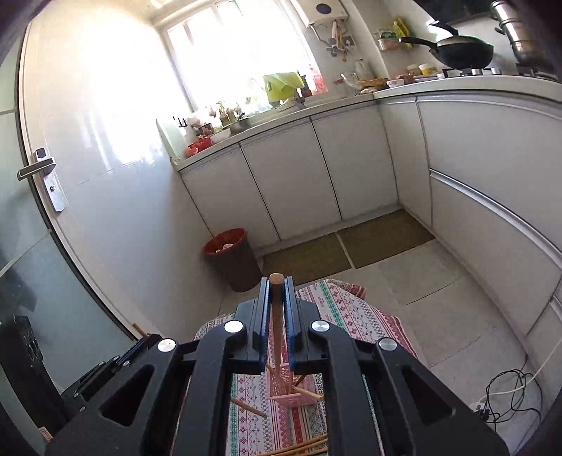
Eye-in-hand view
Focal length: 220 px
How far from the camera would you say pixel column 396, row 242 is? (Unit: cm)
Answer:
105.0 cm
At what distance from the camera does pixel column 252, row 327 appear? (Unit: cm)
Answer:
8.2 cm
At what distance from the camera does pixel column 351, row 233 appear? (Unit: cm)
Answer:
128.7 cm
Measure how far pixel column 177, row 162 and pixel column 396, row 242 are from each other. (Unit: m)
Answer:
1.311 m
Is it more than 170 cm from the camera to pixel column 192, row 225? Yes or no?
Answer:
No
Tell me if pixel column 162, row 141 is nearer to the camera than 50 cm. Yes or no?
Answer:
No
